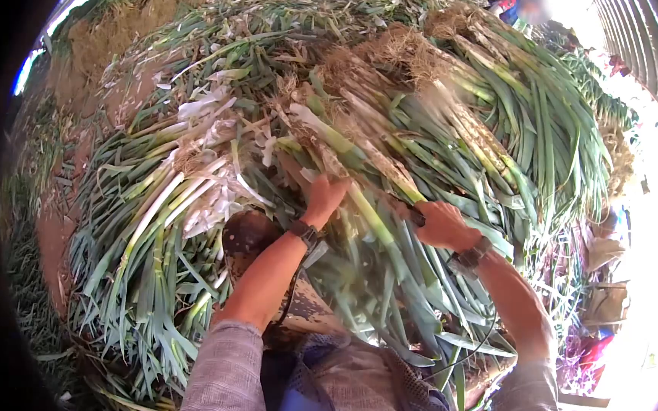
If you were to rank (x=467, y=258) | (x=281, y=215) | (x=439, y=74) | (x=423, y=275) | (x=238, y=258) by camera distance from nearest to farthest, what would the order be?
(x=467, y=258)
(x=238, y=258)
(x=423, y=275)
(x=439, y=74)
(x=281, y=215)

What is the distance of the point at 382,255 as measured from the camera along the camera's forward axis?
49.7 cm

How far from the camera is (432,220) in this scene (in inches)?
15.81

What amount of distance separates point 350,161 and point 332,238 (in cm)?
36.4

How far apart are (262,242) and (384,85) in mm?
514

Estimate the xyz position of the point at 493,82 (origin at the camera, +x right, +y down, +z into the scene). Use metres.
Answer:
(0.456, -0.357, 0.475)

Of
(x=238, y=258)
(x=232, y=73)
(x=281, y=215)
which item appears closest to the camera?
(x=238, y=258)

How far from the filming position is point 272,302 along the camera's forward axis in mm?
350

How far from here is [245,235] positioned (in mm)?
386

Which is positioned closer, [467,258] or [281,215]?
[467,258]

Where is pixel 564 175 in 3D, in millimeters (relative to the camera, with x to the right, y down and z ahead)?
(682, -90, 419)

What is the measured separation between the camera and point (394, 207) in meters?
0.47

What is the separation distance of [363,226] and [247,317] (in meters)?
0.32

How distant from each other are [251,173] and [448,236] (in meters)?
0.70

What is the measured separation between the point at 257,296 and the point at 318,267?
466mm

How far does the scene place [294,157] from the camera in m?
0.60

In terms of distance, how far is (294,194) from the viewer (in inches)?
34.40

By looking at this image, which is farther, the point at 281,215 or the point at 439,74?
the point at 281,215

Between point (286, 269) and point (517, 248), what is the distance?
0.59m

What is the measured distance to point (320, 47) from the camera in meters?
1.13

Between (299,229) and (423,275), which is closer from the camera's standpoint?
(299,229)

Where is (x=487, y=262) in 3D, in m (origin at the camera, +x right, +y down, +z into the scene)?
(0.250, 0.093, 0.304)

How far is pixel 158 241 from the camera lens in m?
0.57
